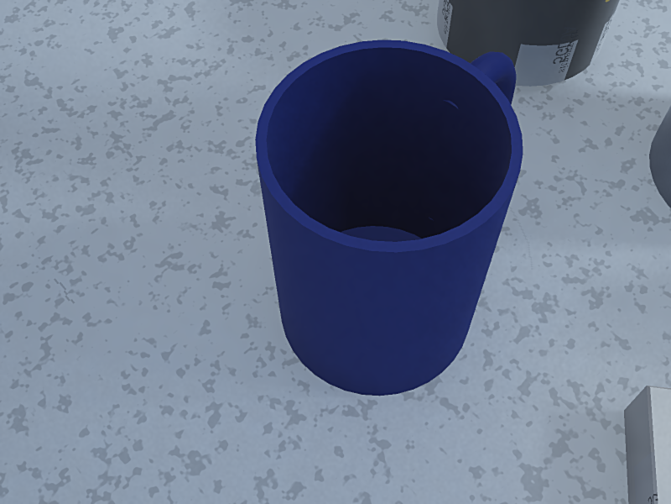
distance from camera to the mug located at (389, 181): 28.7 centimetres
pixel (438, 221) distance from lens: 29.3 centimetres
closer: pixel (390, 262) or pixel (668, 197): pixel (390, 262)
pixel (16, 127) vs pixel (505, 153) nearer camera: pixel (505, 153)
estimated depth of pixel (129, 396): 28.4 centimetres
